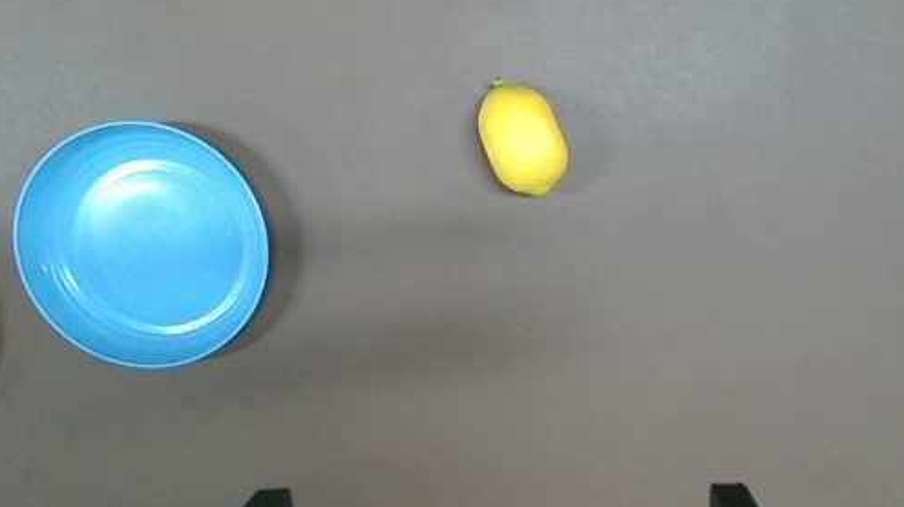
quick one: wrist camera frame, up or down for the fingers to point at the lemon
up
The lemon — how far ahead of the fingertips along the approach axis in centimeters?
37.6
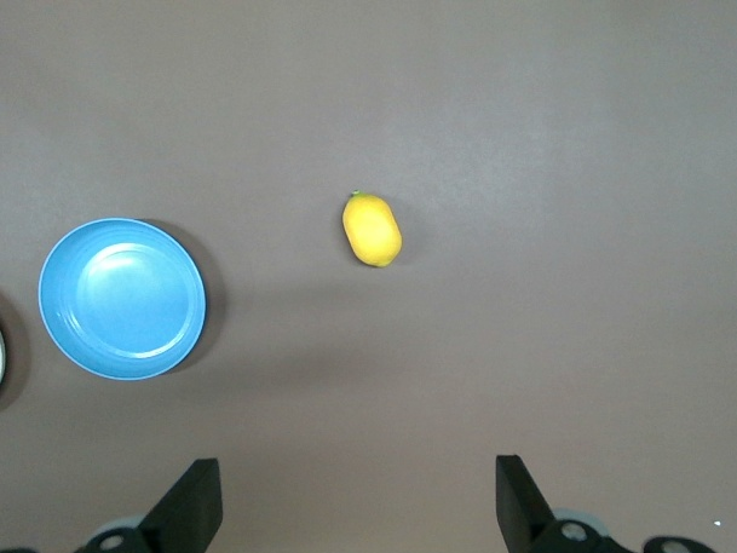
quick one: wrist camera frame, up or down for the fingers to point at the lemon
up
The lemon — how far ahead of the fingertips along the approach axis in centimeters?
38.2
